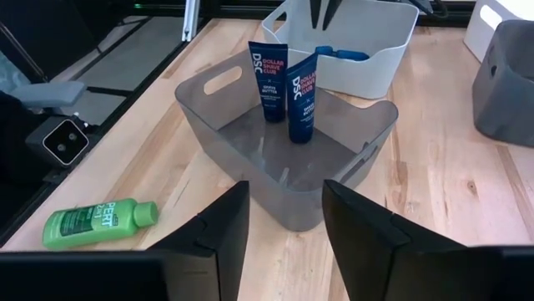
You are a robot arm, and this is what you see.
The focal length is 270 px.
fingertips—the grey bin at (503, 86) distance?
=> 30 cm
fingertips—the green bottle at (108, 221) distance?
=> 22 cm
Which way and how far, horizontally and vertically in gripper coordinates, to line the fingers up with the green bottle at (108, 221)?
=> left: 16 cm / down: 10 cm
